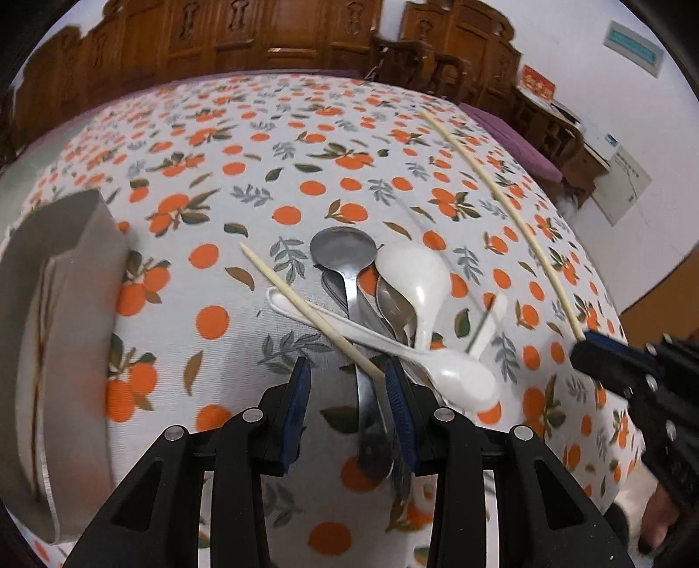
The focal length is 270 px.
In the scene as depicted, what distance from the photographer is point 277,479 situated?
10.4 centimetres

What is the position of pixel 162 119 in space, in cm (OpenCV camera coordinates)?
(-27.2, -25.9, 25.4)

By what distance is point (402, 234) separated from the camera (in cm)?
20.1

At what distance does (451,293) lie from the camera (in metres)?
0.181

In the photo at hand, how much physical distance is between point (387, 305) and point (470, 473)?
114mm

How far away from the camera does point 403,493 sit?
11.0 cm

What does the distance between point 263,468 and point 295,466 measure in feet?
0.181

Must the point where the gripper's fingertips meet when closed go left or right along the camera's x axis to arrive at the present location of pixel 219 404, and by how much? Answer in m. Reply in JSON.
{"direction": "left", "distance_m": 0.065}

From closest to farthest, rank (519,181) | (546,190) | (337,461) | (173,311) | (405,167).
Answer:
(337,461)
(173,311)
(405,167)
(519,181)
(546,190)

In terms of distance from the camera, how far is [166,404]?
108 mm

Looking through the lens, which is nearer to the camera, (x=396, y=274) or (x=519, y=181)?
(x=396, y=274)

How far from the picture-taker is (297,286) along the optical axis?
6.30 inches

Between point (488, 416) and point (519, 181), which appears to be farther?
point (519, 181)

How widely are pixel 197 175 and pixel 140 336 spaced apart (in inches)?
6.00

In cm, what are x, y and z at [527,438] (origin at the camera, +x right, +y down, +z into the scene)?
(5.4, 4.3, 6.0)

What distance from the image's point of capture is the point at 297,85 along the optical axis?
1.203ft

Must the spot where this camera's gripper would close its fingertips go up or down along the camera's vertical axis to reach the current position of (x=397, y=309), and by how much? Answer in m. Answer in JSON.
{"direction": "up", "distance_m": 0.028}

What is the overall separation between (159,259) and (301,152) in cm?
16.9

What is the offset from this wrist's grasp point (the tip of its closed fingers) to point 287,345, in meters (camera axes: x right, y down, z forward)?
(-0.033, -0.009, 0.010)

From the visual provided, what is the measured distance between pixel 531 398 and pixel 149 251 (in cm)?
29.2

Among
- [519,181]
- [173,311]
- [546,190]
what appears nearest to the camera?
[173,311]

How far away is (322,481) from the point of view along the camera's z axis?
0.353ft

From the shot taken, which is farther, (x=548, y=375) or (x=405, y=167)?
(x=405, y=167)

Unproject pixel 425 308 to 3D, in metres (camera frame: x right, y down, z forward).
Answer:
(0.044, 0.007, 0.150)

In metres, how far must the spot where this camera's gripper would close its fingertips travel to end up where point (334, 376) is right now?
0.012

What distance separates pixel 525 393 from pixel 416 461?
0.138m

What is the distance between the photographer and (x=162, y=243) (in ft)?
0.510
